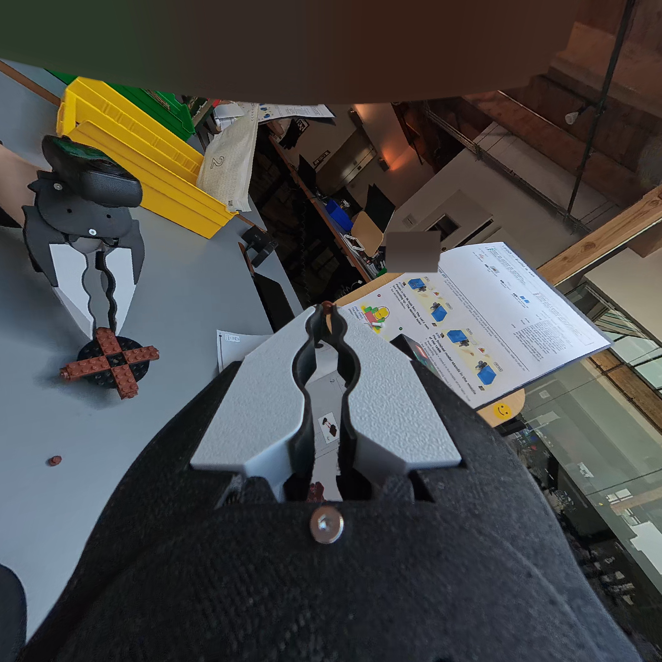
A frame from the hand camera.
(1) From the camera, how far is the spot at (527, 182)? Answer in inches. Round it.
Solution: 154 in.
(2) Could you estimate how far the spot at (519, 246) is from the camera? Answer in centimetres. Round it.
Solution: 411 cm.
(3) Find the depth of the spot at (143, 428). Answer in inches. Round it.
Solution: 12 in.
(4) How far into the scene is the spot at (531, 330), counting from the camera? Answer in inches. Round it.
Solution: 18 in.
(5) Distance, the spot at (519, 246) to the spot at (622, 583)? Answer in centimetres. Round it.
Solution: 399 cm.
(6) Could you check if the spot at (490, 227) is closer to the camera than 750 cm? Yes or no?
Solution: Yes.
